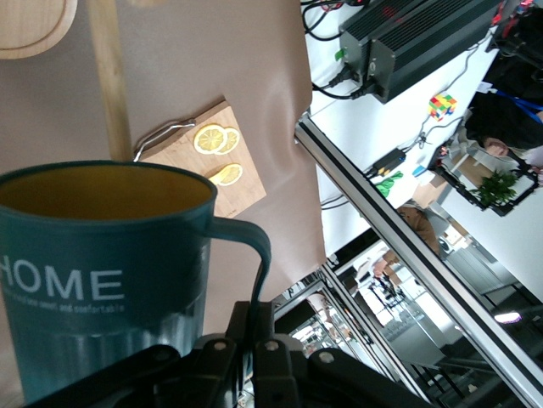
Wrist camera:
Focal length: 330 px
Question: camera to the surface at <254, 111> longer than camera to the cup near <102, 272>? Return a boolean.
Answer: true

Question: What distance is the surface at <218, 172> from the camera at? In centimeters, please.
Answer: The camera is 62.8 cm from the surface at <218, 172>.

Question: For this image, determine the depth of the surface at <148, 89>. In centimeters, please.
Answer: 43.9 cm.

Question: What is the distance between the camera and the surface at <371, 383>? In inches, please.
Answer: It's about 3.8 in away.

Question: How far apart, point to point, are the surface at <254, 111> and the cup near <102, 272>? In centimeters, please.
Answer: Close to 50.8 cm.

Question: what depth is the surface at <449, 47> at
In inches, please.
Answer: 22.6 in, roughly.

